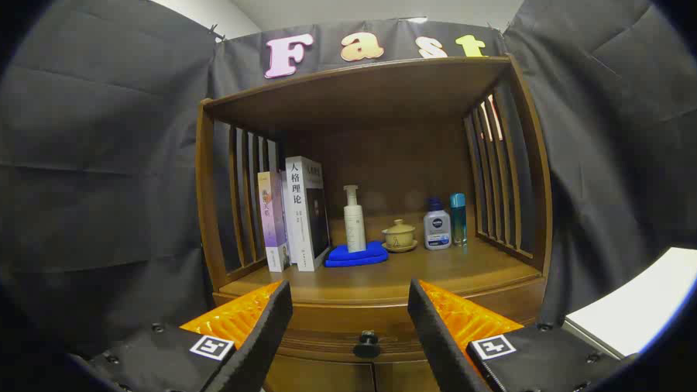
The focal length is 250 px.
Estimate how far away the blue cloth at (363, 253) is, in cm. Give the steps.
Actual span ≈ 12.7 cm
Opposite edges: (327, 258), (386, 251)
Span in pixels = √((386 - 327)² + (258 - 251)²) = 59 px
Distance = focal length × actual span / span in pixels = 250 × 12.7 / 59 = 53.8 cm
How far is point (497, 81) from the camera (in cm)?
38.4
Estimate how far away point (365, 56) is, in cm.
123.8
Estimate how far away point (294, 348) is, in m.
0.326
